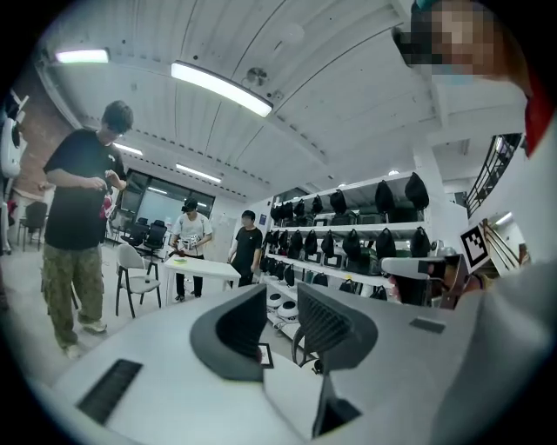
I'd like the distance from the camera to the spot at (281, 164).
Answer: About 9.1 ft.
Which is closer to where the photo was taken from, the spot at (377, 284) or the spot at (192, 222)?
Answer: Going with the spot at (377, 284).
Estimate the camera's range to the spot at (340, 204).
Answer: The depth is 4.0 ft.
Of the spot at (298, 206) and the spot at (403, 205), which sits deeper in the scene?
Answer: The more distant is the spot at (298, 206).
At what distance from the camera does the spot at (373, 272) appear?
Answer: The spot at (373, 272) sits about 3.2 ft away.
What distance separates the spot at (373, 272) from the spot at (281, 164)?
Answer: Around 8.6 ft.
